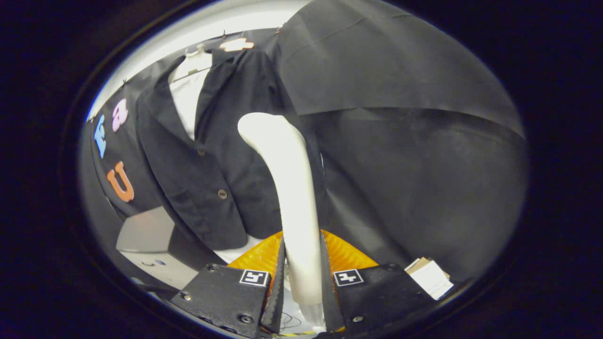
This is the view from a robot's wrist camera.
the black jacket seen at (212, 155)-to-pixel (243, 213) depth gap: 6.4 centimeters.
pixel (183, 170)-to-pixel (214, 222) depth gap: 6.1 centimeters.
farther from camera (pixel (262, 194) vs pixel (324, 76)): Pixel (324, 76).
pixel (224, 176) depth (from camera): 31.3 centimeters.
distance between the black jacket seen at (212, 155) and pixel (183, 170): 9.1 centimeters.
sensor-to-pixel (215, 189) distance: 31.1 centimeters.
